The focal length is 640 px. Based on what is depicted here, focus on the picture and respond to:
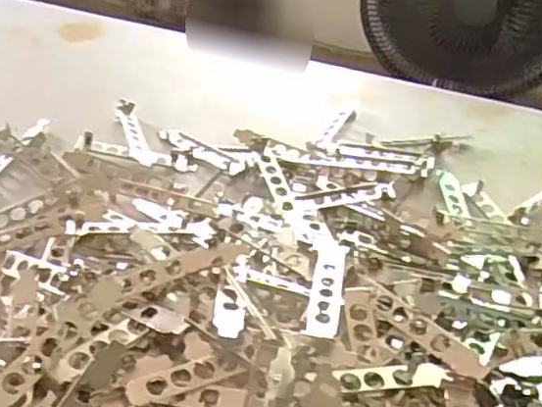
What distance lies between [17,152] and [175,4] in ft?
6.053

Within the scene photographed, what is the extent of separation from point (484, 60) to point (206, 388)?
872mm

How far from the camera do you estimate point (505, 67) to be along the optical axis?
106.3 cm

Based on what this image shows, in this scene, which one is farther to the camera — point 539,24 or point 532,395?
point 539,24

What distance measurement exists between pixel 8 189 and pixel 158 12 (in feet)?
6.268

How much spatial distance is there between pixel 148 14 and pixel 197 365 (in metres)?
2.147

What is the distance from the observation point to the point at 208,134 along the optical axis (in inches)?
27.01

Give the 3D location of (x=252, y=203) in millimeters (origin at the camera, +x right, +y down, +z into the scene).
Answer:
(-18, 0, 603)

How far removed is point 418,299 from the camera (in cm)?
45.9

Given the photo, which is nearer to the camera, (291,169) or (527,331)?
(527,331)

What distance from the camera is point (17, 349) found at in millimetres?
387

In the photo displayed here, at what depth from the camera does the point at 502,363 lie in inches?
17.70

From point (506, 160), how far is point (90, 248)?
18.34 inches

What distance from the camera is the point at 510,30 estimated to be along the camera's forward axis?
1043mm

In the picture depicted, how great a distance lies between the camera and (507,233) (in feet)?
1.915

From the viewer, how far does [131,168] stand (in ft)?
2.000

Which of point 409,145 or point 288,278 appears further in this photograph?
point 409,145

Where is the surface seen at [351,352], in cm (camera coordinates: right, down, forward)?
(5.1, 9.6, 41.6)

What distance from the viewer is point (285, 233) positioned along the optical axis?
0.521 metres

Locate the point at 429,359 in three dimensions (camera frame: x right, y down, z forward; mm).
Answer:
(102, 100, 420)

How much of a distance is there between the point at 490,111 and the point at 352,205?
0.282 meters

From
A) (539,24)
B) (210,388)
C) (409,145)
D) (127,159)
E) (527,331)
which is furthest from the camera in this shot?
(539,24)

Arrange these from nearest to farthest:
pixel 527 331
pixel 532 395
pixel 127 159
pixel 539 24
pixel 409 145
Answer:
pixel 532 395
pixel 527 331
pixel 127 159
pixel 409 145
pixel 539 24
